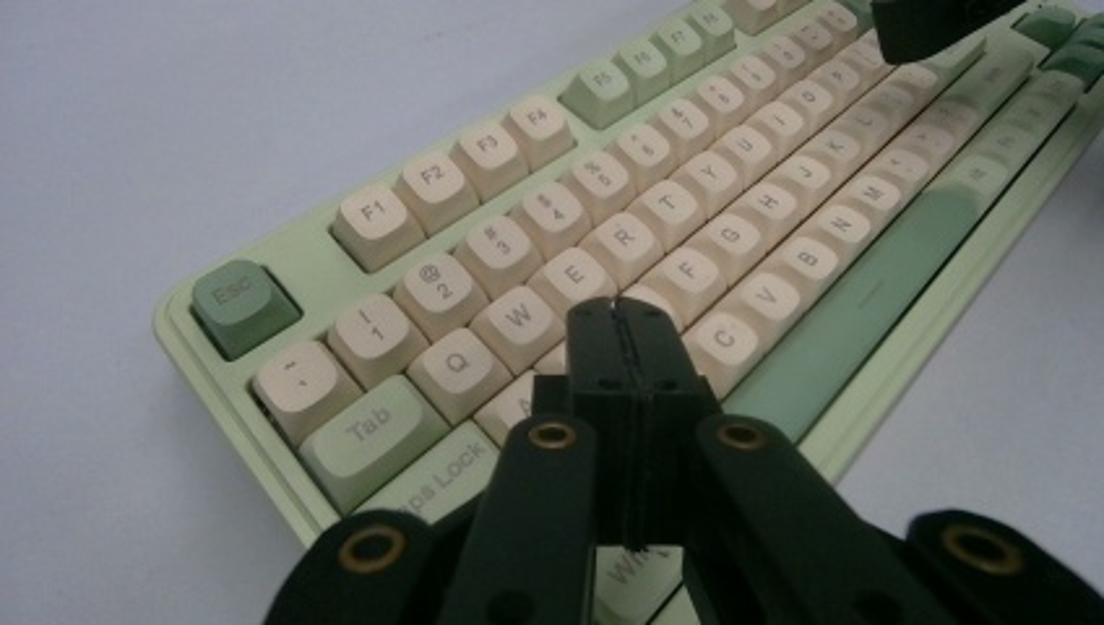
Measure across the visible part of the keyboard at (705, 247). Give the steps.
True size ≈ 25.7 cm
Edges: (158, 315), (1037, 207)
Apparent size = √((1037 − 158)² + (315 − 207)²) = 886 px
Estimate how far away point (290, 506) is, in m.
0.12
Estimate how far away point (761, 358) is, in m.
0.14
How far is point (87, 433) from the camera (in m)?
0.15
